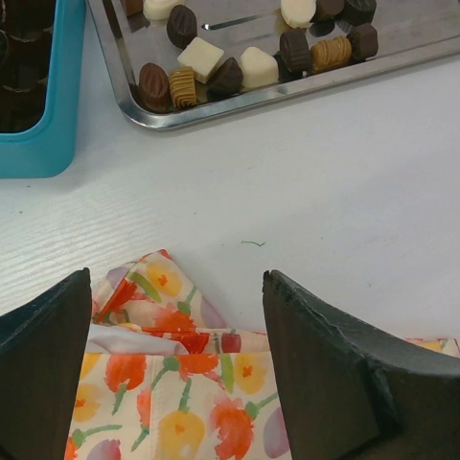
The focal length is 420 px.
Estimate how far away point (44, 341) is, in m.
0.097
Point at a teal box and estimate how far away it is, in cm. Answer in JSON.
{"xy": [31, 153], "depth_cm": 27.6}
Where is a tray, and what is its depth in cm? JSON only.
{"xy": [428, 29], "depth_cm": 34.6}
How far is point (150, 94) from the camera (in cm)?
31.6
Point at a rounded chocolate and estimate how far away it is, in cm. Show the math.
Pixel: (152, 88)
Endpoints: (154, 63), (154, 110)
Span in the image = 110 - 63 = 47 px
True span ≈ 3.8 cm
Depth = focal length × true span / span in the image = 420 × 3.8 / 47 = 34.0 cm
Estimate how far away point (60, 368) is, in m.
0.110
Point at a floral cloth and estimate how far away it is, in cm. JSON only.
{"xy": [174, 406], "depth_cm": 24.4}
